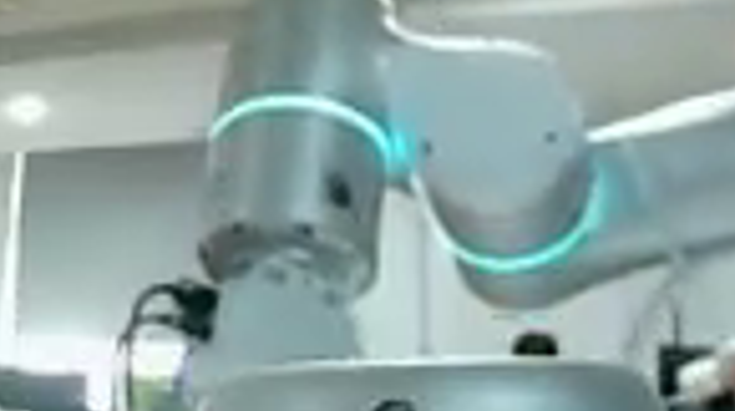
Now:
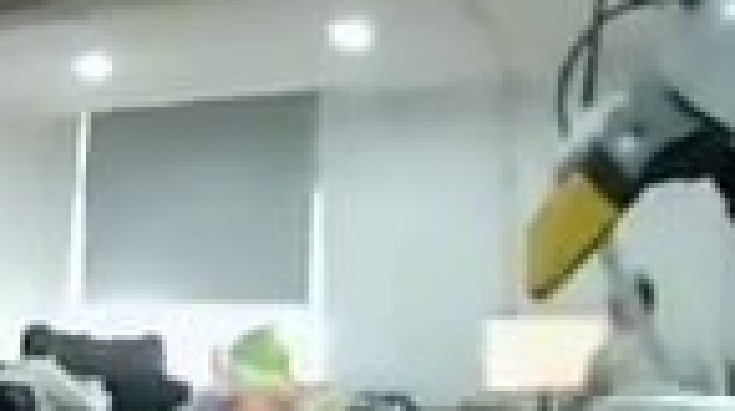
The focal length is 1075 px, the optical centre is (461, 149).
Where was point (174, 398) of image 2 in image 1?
out of view
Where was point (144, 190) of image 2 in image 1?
[72, 230]
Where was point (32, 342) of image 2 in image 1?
out of view
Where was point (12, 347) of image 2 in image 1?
out of view
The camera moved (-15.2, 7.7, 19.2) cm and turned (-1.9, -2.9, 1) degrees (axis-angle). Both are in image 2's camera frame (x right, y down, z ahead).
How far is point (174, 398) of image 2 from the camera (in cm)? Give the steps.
In image 1: out of view, so can't triangulate
Depth by eye ~ 491.5 cm
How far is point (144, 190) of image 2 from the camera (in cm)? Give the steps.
In image 1: (72, 230)
Lens distortion: too large to triangulate
Depth by eye ~ 527.3 cm
